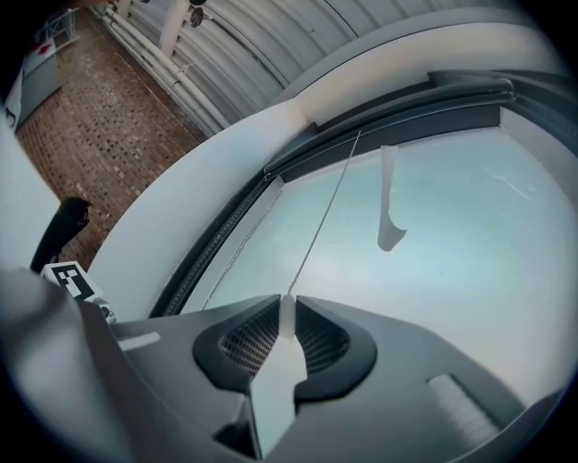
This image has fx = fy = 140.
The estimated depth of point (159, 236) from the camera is 13 in.
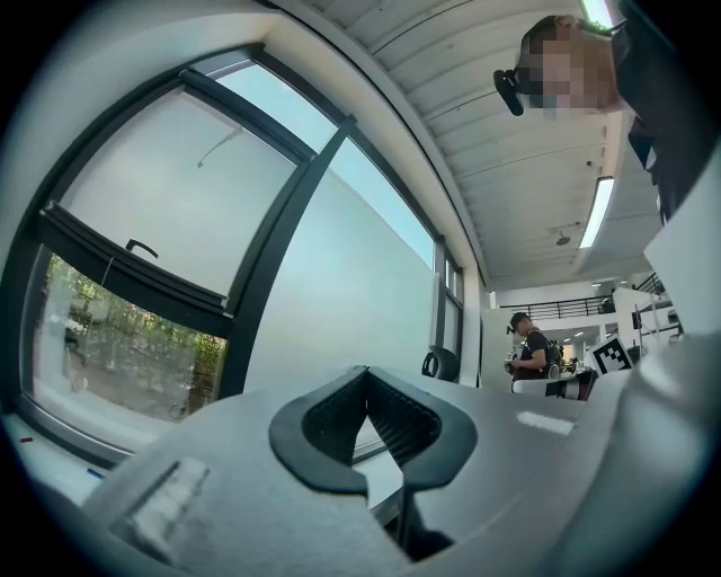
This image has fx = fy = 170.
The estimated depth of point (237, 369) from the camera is 16 in.
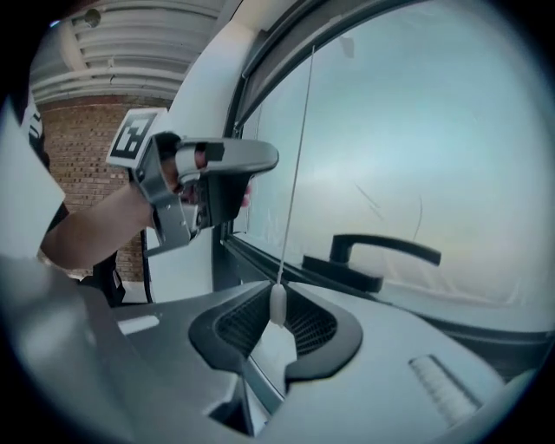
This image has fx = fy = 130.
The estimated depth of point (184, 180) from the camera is 4 in.
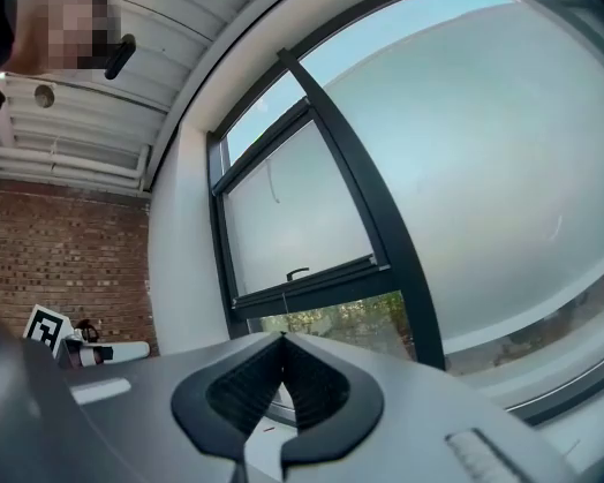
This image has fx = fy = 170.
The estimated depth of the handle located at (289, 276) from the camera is 29 in.
